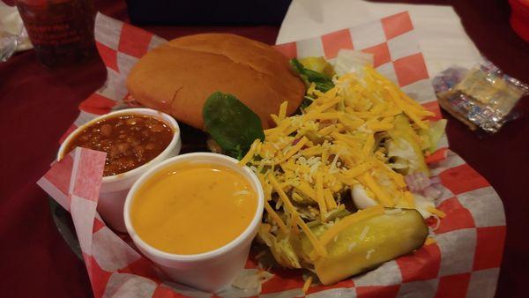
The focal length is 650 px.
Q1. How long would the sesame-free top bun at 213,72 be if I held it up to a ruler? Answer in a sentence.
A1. Measured end to end, the sesame-free top bun at 213,72 is approximately 0.116 meters.

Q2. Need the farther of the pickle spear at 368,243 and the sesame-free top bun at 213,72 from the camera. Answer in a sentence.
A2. Seen from the camera, of the pickle spear at 368,243 and the sesame-free top bun at 213,72 the further one is the sesame-free top bun.

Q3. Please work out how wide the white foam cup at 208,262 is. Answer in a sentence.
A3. A grasp on the white foam cup at 208,262 requires a jaw opening of about 0.074 meters.

